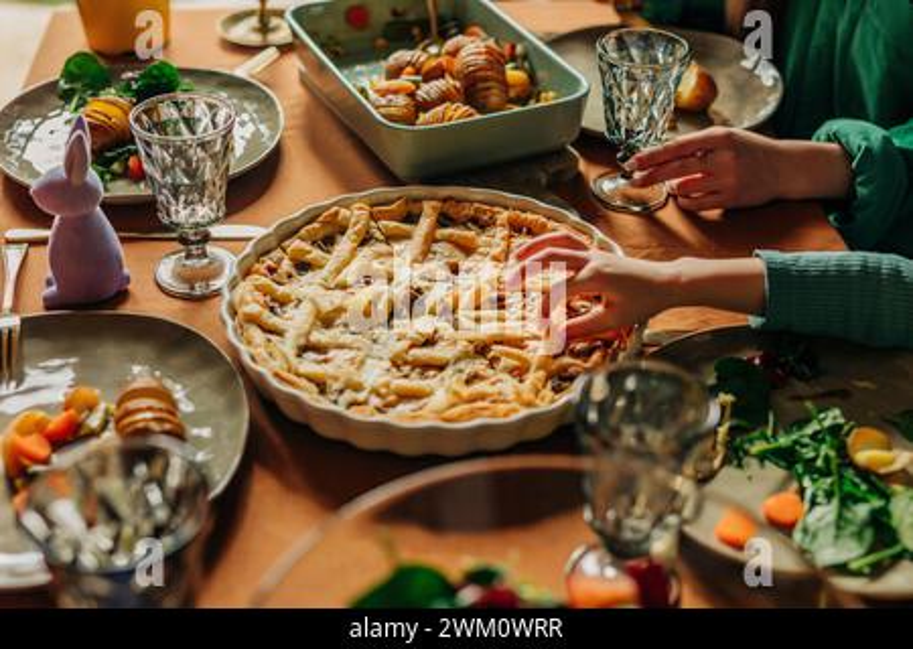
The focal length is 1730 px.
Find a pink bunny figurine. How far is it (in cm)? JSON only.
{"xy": [80, 230], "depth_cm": 126.3}
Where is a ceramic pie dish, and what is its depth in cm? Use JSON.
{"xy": [380, 422], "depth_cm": 113.7}
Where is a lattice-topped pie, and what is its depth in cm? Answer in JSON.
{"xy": [408, 313], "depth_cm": 126.4}
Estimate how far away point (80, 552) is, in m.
1.00
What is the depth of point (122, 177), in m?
1.42
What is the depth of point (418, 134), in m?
1.39
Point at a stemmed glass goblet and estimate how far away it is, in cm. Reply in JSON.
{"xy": [187, 183], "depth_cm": 128.8}
